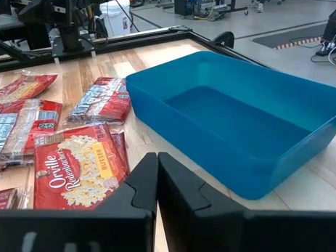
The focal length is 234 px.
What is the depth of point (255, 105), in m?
0.390
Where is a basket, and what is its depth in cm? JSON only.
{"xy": [248, 128], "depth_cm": 34.1}
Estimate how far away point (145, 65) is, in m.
0.617
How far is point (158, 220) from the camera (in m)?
0.233
